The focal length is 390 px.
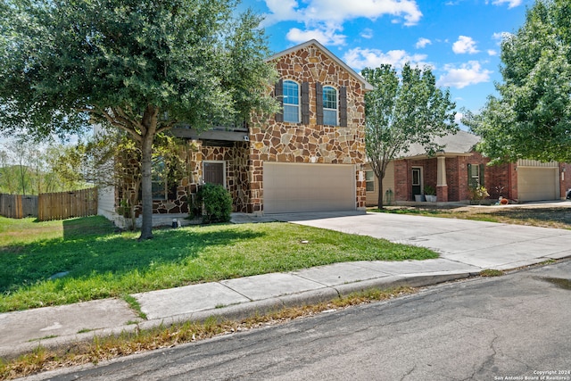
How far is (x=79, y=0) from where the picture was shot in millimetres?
8312

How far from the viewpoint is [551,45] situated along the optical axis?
635 inches

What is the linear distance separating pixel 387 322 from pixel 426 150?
18.5 m

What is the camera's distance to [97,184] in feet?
43.5

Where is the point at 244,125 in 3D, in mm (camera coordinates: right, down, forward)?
(-1676, -2630, 15812)

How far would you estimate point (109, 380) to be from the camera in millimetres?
3273

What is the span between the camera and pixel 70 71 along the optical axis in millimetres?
8516

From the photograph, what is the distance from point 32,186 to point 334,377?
3332 cm

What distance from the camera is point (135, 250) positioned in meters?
8.24

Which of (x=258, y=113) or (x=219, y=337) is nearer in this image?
(x=219, y=337)

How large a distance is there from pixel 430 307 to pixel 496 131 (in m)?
14.1

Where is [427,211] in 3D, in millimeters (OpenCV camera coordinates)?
(6940, 1044, 19094)

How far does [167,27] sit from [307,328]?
24.7 feet

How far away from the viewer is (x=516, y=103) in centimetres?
1532

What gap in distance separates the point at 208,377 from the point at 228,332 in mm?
1129

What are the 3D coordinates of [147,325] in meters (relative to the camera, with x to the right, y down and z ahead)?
(-1.51, 1.47, 4.29)

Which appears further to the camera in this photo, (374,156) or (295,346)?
(374,156)

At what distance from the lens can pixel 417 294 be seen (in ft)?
18.6

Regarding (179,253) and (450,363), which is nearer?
(450,363)

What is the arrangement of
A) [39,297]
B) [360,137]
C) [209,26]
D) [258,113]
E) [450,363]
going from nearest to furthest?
[450,363], [39,297], [209,26], [258,113], [360,137]

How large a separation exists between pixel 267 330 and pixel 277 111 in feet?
27.9

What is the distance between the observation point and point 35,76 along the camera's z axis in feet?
28.0

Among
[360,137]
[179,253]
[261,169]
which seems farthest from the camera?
[360,137]
